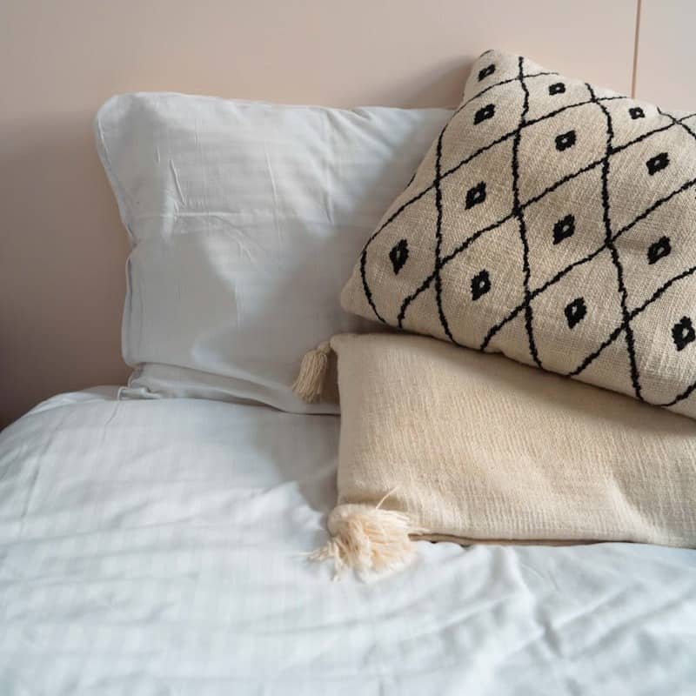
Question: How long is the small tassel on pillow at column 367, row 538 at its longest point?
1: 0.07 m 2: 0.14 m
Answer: 2

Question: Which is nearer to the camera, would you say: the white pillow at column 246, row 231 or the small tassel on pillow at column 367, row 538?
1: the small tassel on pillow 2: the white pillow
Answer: 1

